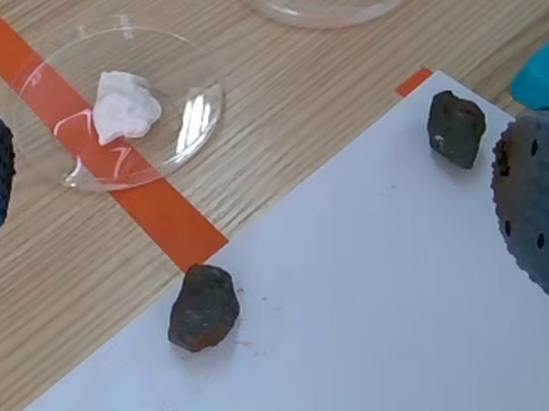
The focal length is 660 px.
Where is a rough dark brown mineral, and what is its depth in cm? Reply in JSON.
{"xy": [207, 306], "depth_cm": 20.1}
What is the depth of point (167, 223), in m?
0.244
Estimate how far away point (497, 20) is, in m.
0.288
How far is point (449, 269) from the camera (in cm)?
22.1
